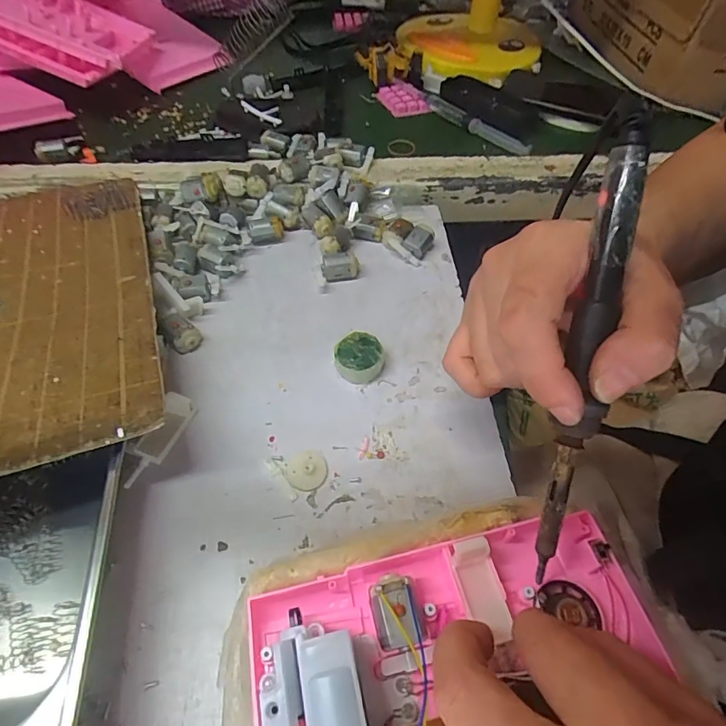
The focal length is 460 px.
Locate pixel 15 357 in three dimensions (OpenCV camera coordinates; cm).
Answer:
(-19.8, -0.3, 26.3)

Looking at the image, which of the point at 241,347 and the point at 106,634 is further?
the point at 241,347

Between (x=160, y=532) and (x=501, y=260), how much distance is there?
224 mm

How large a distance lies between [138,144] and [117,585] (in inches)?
16.14

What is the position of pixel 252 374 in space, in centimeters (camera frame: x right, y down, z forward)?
(-7.6, 0.8, 31.6)

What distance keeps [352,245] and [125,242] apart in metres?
0.18

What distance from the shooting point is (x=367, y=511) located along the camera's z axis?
0.26 metres

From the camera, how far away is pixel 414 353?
32.8cm

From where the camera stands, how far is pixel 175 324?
0.32 metres

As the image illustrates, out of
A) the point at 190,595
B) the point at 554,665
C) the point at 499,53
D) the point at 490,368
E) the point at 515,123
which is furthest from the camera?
the point at 499,53

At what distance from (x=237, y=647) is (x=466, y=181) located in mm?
407

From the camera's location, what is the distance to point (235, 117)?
0.48m

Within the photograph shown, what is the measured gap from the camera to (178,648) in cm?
22.0

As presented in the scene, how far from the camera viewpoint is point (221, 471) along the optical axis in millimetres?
271

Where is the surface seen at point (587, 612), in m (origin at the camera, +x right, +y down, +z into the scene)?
(0.097, 0.107, 0.198)

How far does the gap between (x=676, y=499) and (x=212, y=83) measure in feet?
2.07

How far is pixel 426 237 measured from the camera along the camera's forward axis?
377mm

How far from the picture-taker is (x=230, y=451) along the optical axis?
10.99 inches

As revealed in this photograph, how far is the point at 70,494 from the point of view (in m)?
0.25

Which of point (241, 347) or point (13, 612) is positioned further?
point (241, 347)

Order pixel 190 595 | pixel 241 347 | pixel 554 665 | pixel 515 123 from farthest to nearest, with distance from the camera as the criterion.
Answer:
pixel 515 123
pixel 241 347
pixel 190 595
pixel 554 665

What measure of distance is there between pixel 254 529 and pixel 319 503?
0.04 meters

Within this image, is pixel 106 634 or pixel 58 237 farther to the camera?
pixel 58 237
